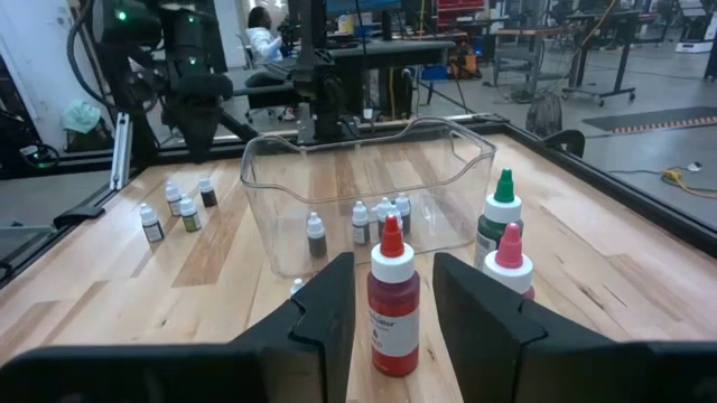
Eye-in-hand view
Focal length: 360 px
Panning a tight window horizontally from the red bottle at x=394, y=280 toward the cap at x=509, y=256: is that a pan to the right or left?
right
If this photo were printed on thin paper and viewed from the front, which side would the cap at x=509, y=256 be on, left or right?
right
